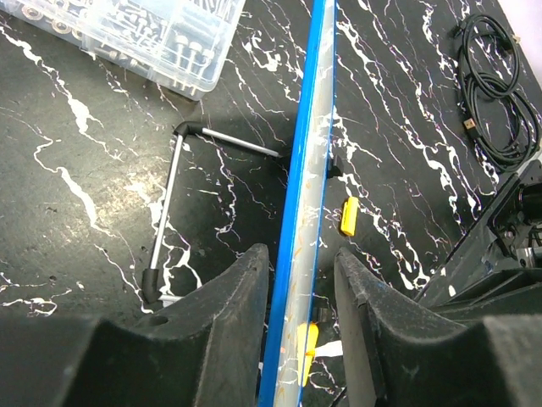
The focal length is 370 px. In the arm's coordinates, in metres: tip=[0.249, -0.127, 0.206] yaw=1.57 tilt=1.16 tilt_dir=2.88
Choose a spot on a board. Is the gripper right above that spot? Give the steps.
Board: pixel (295, 211)
Spot straight below the gripper: (296, 251)
Offset right in the image ~ -0.003 m
Offset up in the image ~ 0.016 m
Image right, in the arm's axes = (cos(yaw), sin(yaw)) = (cos(1.57), sin(1.57)) = (0.001, 1.000)
Image up, in the arm's axes = (-sin(yaw), cos(yaw)) = (-1.000, 0.001)
Move = offset right * image right + offset up * image up = -0.003 * (0.001, 1.000) + 0.016 * (-1.000, 0.001) = (-0.016, -0.003) m
Target = tip + move = (0.249, -0.127) + (-0.016, -0.003) = (0.233, -0.130) m
Distance to move = sqrt((-0.016)**2 + (-0.003)**2) = 0.016 m
Lined up (within 0.02 m)? 0.016 < 0.02, so yes
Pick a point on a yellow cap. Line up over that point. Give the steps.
Yellow cap: pixel (348, 214)
Spot straight below the gripper: (296, 251)
Offset right in the image ~ 0.169 m
Offset up in the image ~ 0.062 m
Image right, in the arm's axes = (cos(yaw), sin(yaw)) = (cos(1.57), sin(1.57)) = (0.001, 1.000)
Image up, in the arm's axes = (-sin(yaw), cos(yaw)) = (-1.000, 0.001)
Move = offset right * image right + offset up * image up = 0.169 * (0.001, 1.000) + 0.062 * (-1.000, 0.001) = (-0.062, 0.169) m
Target = tip + move = (0.249, -0.127) + (-0.062, 0.169) = (0.187, 0.042) m
Distance to move = sqrt((-0.062)**2 + 0.169**2) = 0.180 m
Already lined up (within 0.02 m)? 0.180 >= 0.02, so no
